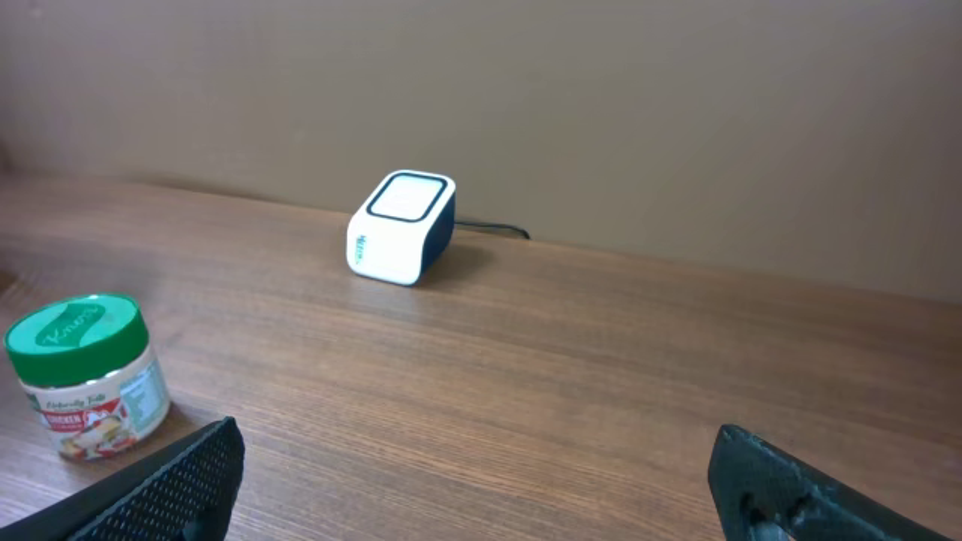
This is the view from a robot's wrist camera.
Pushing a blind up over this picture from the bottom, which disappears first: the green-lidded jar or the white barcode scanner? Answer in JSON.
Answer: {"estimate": "the green-lidded jar"}
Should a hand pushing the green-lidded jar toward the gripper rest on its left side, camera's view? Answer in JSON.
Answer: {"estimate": "yes"}
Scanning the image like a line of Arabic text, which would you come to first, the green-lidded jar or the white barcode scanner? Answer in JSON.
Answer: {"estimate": "the white barcode scanner"}
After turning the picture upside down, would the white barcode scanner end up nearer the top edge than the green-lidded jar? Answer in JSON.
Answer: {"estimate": "no"}
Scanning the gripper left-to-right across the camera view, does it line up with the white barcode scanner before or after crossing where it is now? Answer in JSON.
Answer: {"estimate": "before"}
